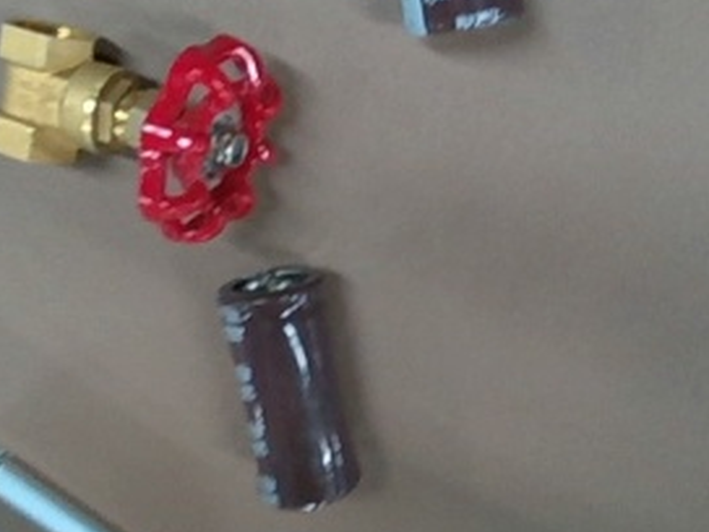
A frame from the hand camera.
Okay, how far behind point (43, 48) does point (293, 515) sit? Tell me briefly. 2.2in.
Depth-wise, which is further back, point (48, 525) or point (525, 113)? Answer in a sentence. I'd go with point (48, 525).
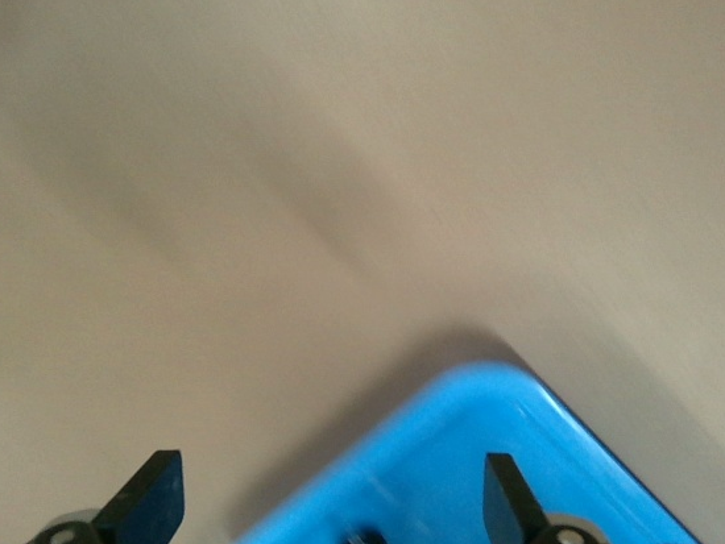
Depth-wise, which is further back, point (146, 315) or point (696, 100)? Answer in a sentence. I'd go with point (146, 315).
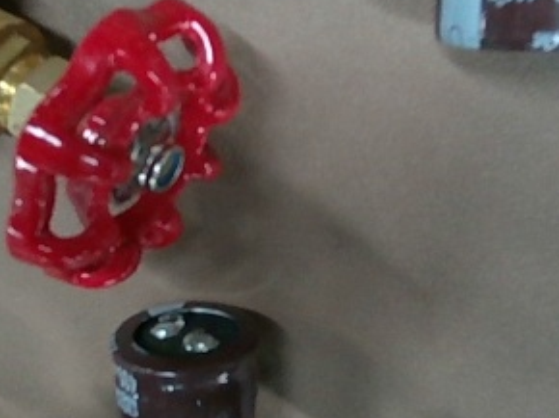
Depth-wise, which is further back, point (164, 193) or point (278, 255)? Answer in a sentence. I'd go with point (278, 255).
